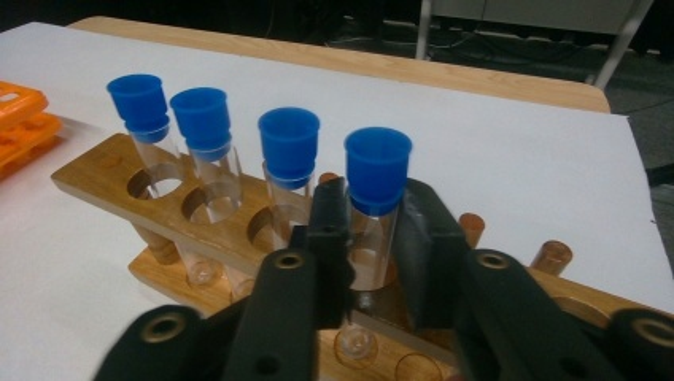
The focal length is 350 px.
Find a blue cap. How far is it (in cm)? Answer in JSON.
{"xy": [377, 146], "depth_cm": 8.1}
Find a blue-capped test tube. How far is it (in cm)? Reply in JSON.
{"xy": [288, 124], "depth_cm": 9.3}
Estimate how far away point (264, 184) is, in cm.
13.2
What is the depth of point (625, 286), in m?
0.187
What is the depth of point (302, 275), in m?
0.065
